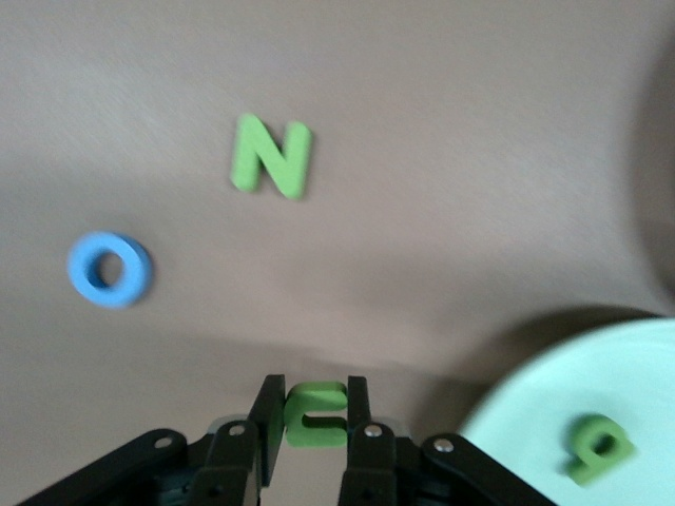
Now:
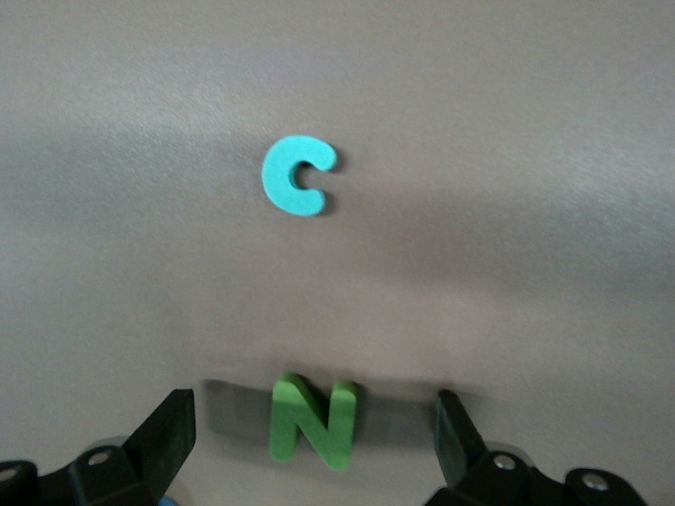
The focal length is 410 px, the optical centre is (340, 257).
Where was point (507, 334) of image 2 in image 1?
[431, 92]
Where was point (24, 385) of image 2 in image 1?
[6, 131]
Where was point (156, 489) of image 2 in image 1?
on the gripper
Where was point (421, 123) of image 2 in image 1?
out of view
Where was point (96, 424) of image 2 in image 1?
[74, 171]
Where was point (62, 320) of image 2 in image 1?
[51, 68]
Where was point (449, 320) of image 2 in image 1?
[387, 78]
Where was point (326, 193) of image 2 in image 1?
out of view
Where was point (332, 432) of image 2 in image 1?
[290, 163]
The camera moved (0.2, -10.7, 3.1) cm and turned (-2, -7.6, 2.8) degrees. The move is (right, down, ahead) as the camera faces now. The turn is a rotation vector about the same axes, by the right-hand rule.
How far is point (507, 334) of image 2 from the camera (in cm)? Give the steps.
Same point in image 1: (431, 92)
Lens distortion: small
Corrected for the turn = (431, 92) rotated by (2, 7.6, -2.8) degrees = (483, 62)
Disparity in y = 62 - 334 = -272 px
Pixels from centre = 62 - 257 = -195 px
Depth = (focal length * move down - pixels from centre * move ahead) / disparity = (410 * (-10.7) - (-195) * 3.1) / (-272) = (-4387 - (-604.5)) / (-272) = -3782.5 / (-272) = 13.9 cm
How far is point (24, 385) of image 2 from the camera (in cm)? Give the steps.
Same point in image 1: (6, 131)
Lens distortion: small
Corrected for the turn = (6, 131) rotated by (2, 7.6, -2.8) degrees = (80, 141)
Disparity in y = 141 - 385 = -244 px
Pixels from centre = 141 - 257 = -116 px
Depth = (focal length * move down - pixels from centre * move ahead) / disparity = (410 * (-10.7) - (-116) * 3.1) / (-244) = (-4387 - (-359.6)) / (-244) = -4027.4 / (-244) = 16.5 cm
